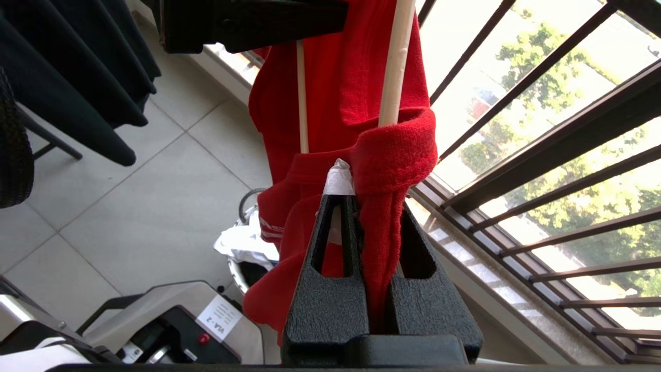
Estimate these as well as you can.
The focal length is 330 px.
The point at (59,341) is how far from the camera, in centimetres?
Roughly 44 cm.

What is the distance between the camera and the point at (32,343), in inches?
16 in, roughly.

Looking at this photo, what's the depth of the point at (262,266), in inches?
Roughly 40 in from the viewpoint.

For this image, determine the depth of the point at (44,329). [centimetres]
I'd estimate 43 cm.

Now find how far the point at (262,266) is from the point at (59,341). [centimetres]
Best guess: 61 cm.

